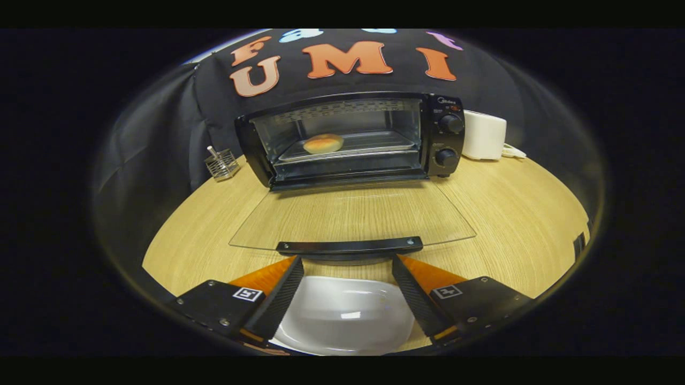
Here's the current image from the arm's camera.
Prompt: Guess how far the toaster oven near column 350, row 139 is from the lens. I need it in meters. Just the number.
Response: 0.358

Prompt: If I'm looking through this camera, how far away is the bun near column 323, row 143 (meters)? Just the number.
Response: 0.282

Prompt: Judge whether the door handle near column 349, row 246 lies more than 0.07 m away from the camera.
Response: Yes.

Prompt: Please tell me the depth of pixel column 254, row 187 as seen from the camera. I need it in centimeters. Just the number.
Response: 37.5

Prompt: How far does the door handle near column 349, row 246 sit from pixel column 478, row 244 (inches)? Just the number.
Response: 6.2

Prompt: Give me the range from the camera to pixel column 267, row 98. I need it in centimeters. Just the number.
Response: 59.5

